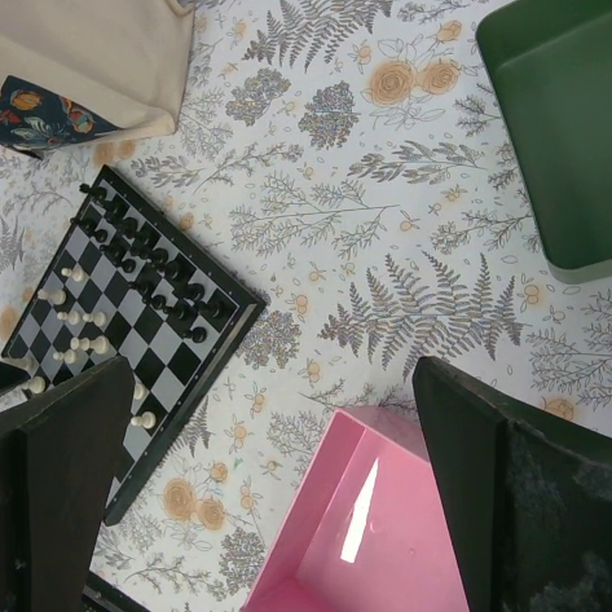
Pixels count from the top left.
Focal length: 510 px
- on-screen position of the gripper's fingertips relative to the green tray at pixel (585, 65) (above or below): below
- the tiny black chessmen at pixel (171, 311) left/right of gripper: left
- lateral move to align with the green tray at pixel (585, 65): right: 0.22 m
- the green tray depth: 0.35 m
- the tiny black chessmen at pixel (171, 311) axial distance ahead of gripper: 0.23 m
